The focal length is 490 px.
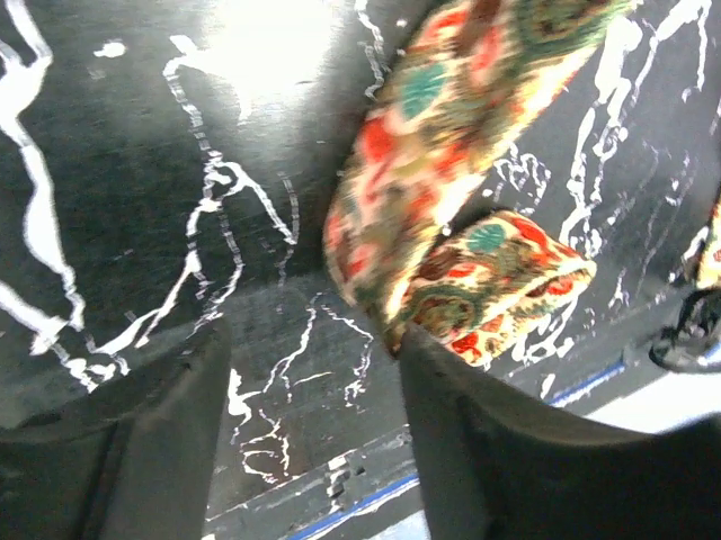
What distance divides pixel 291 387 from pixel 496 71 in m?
0.138

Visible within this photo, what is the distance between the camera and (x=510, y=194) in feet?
0.649

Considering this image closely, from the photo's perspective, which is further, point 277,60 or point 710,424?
point 277,60

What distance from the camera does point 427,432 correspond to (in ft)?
0.366

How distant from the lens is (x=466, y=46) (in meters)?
0.124

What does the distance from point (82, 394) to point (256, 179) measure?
0.287 ft

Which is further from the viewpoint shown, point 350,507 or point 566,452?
point 350,507

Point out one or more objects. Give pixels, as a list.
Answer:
- tie [484, 280]

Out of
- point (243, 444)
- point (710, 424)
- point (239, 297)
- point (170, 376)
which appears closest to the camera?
point (710, 424)

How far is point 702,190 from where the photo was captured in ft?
0.929

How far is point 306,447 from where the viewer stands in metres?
0.230

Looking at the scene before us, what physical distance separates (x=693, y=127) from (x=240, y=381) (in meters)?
0.236

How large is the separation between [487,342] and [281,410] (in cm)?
8.9

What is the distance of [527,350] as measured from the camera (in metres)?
0.290

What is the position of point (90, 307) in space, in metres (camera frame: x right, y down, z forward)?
(-0.076, 0.011, 0.131)

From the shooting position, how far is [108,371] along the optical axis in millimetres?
146

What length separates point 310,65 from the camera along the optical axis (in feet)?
0.411

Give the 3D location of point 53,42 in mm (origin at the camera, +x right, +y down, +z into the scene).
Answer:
(-62, -46, 93)
